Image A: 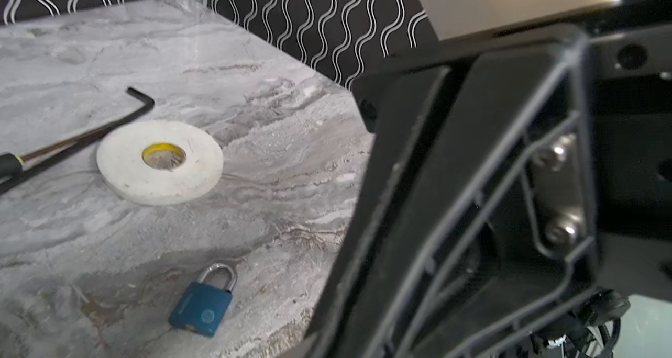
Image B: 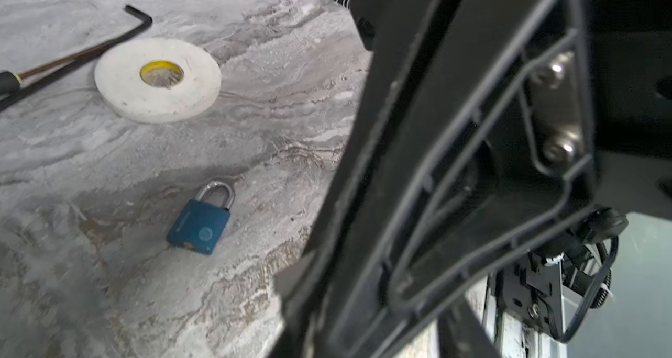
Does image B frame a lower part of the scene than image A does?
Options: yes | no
yes
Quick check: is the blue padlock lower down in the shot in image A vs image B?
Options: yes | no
yes
